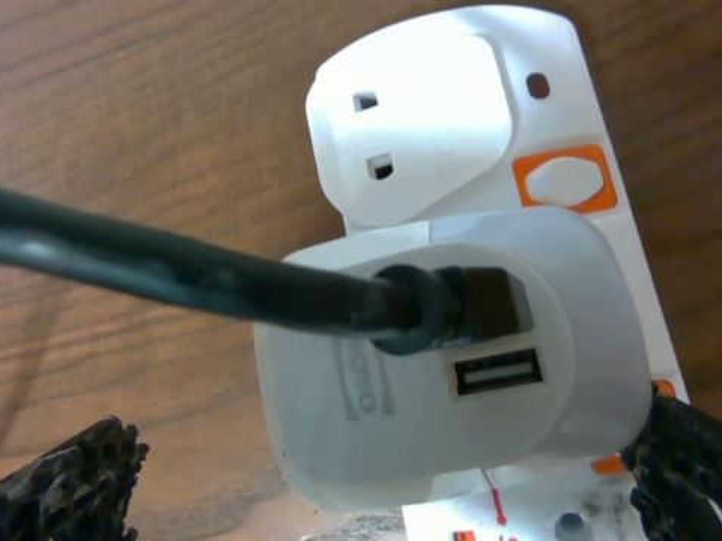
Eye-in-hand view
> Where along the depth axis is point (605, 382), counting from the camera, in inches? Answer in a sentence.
The camera is separated from point (605, 382) by 2.9 inches.
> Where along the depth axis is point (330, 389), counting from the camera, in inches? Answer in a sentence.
The camera is separated from point (330, 389) by 3.3 inches.
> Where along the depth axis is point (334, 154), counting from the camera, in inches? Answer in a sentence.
The camera is separated from point (334, 154) by 4.8 inches.
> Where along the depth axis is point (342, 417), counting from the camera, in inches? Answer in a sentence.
The camera is separated from point (342, 417) by 3.3 inches.
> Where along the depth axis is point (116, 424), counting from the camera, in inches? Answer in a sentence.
The camera is separated from point (116, 424) by 3.7 inches.
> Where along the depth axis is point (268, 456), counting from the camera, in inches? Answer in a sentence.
The camera is separated from point (268, 456) by 5.9 inches.
